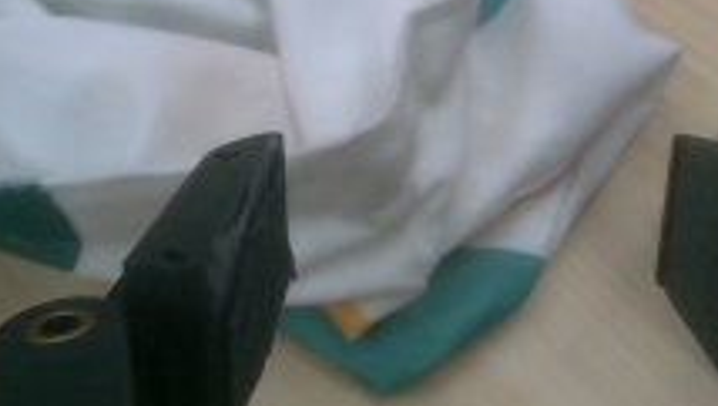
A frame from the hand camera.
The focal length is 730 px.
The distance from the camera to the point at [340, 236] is 6.4 inches.
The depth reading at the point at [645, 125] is 8.7 inches.
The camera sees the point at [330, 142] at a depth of 5.7 inches.
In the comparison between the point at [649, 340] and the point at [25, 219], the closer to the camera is the point at [25, 219].
